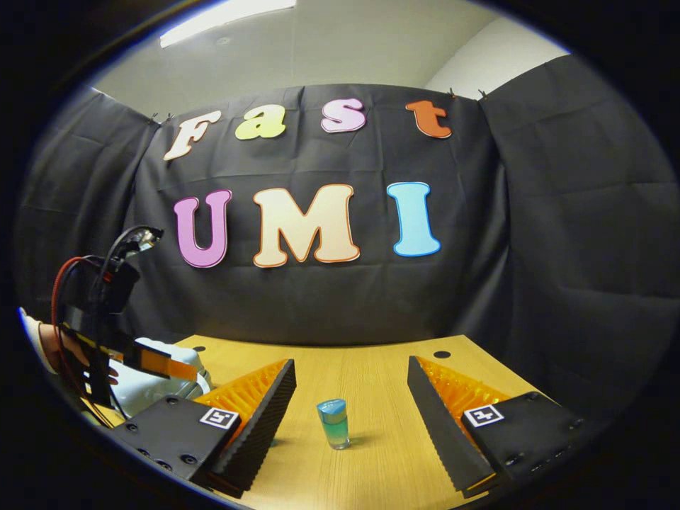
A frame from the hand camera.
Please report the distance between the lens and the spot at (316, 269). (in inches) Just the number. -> 30.4
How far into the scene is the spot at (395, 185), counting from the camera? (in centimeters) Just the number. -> 80.8
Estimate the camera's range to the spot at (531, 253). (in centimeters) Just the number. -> 64.5
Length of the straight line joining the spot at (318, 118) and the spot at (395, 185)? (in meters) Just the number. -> 0.541
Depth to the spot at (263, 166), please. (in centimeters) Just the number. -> 83.5
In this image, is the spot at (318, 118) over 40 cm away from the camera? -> Yep.
